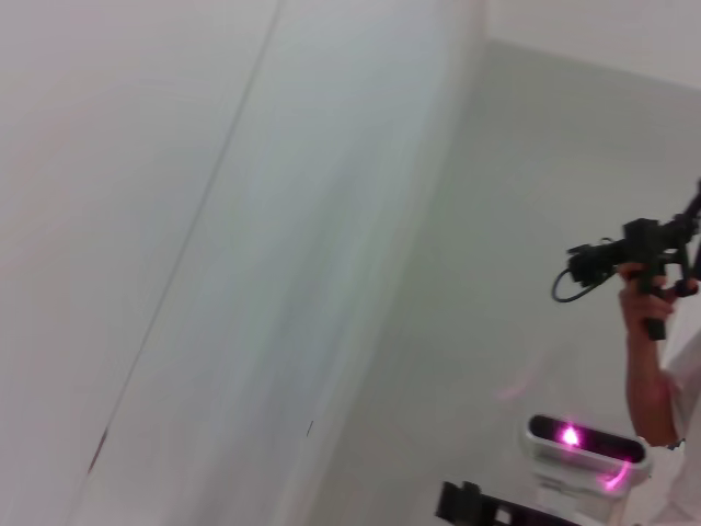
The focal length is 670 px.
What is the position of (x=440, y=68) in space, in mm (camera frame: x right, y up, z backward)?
(194, 394, -1335)

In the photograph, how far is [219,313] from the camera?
0.783 m

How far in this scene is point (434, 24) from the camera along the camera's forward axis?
3.940ft

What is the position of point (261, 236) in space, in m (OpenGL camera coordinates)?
(-0.101, 0.037, -0.816)

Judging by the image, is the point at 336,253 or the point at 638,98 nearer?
the point at 336,253

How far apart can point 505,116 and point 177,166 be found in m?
1.292

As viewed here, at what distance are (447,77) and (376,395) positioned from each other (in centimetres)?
76.9

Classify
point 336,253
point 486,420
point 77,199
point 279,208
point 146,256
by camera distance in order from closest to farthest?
point 77,199
point 146,256
point 279,208
point 336,253
point 486,420

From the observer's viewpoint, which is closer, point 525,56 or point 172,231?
point 172,231

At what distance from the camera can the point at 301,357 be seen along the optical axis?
1.129m

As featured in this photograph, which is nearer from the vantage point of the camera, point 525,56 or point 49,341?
point 49,341

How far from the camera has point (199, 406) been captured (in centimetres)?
82.2

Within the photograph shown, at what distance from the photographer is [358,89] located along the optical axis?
963 mm

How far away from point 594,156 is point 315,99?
1.082 meters

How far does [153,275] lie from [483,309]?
114.2 centimetres

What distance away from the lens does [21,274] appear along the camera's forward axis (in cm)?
47.5

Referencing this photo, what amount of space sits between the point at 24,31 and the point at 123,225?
0.605 ft

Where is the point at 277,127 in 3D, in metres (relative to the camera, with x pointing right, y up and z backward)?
(-0.075, 0.159, -0.764)

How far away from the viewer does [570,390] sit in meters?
1.577

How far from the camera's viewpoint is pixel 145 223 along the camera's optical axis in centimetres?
58.8

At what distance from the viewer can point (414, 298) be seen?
5.501 ft

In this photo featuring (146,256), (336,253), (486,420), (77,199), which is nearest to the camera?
(77,199)

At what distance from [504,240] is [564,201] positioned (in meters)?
0.179
